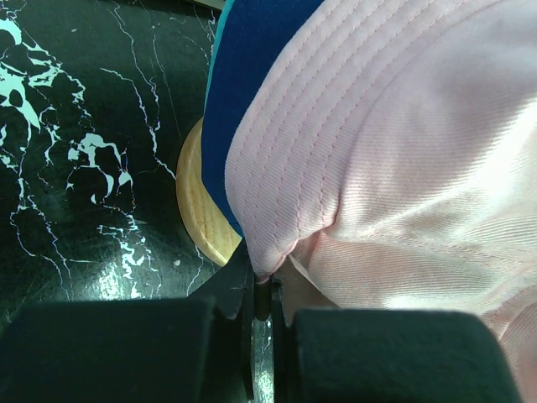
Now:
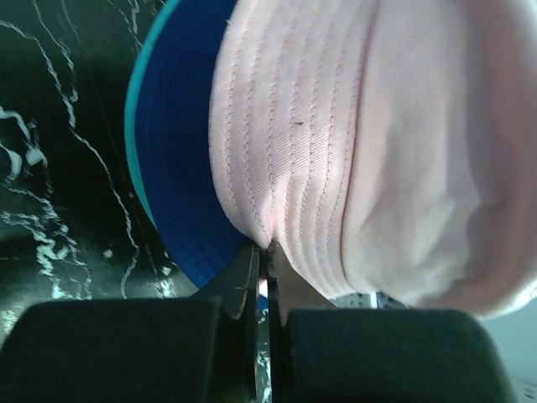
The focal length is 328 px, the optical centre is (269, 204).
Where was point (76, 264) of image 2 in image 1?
[150, 270]
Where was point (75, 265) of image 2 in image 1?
[149, 271]
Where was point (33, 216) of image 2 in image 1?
[120, 228]
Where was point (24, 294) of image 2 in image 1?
[109, 292]
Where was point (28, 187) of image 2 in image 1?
[117, 204]
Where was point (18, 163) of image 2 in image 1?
[112, 184]
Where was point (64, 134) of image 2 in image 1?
[148, 159]
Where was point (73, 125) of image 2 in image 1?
[155, 151]
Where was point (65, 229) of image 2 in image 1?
[142, 240]
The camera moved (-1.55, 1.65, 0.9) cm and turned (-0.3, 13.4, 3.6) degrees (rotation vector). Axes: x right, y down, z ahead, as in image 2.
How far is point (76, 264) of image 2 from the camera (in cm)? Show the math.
Same point in image 1: (150, 270)
Lens distortion: small
Corrected for the turn = (150, 270) rotated by (0.3, -13.4, -3.6) degrees = (59, 287)
Disparity in y = 287 - 264 = 23 px
Pixels from centre = 287 - 204 = 83 px
Depth = (focal length × move down - pixels from centre × move ahead) / disparity = (328 × 1.65 - 83 × 0.9) / 23 = (541.2 - 74.7) / 23 = 466.5 / 23 = 20.3 cm
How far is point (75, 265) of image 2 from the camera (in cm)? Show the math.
Same point in image 1: (149, 271)
Lens distortion: small
Corrected for the turn = (149, 271) rotated by (0.3, -13.4, -3.6) degrees = (57, 288)
Disparity in y = 288 - 265 = 23 px
Pixels from centre = 288 - 204 = 84 px
Depth = (focal length × move down - pixels from centre × move ahead) / disparity = (328 × 1.65 - 84 × 0.9) / 23 = (541.2 - 75.6) / 23 = 465.6 / 23 = 20.2 cm
